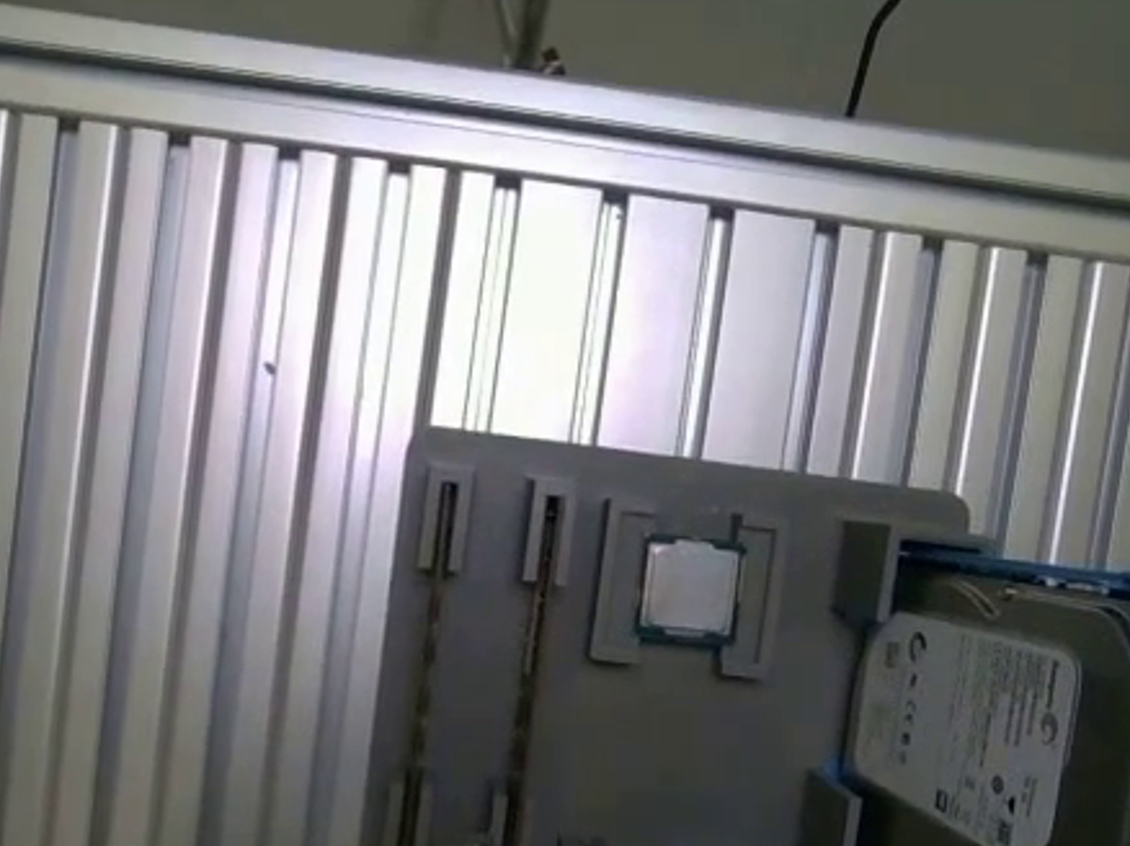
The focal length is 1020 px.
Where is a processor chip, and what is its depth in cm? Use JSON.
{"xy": [684, 589], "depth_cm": 35.6}
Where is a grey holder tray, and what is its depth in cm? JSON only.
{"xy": [713, 769], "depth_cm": 37.1}
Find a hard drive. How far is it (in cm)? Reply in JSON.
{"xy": [994, 749], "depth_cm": 28.0}
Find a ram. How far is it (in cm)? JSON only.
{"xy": [530, 682], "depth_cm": 36.5}
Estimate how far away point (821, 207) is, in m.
0.37
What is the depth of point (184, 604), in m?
0.37
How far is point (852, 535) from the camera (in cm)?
35.8
